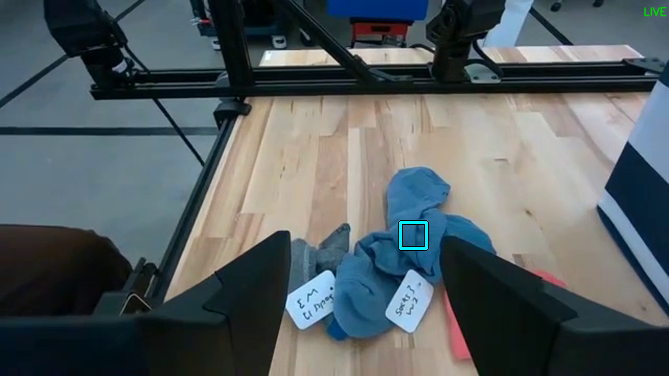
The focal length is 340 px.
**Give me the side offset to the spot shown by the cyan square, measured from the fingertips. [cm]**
Just about 6.3 centimeters to the right.

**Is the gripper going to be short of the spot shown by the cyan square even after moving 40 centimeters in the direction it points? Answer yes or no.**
no

